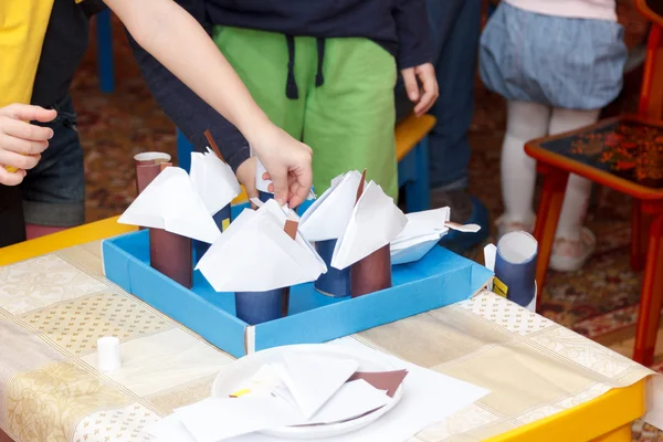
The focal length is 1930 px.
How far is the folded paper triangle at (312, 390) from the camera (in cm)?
198.8
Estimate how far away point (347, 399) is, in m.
1.967
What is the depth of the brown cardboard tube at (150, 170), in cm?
239.6
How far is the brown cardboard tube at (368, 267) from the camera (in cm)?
217.8
